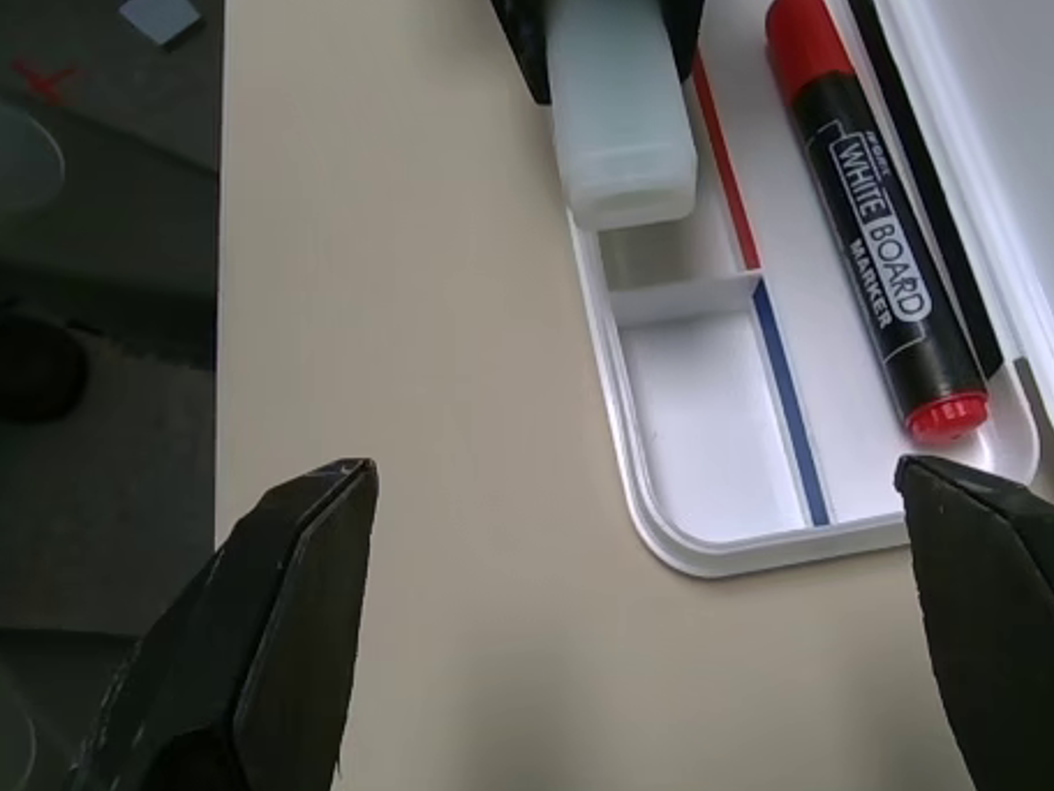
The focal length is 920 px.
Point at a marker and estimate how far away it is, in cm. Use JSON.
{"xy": [932, 371], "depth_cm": 19.4}
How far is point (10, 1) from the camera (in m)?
1.191
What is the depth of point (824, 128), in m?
0.218
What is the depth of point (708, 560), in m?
0.188
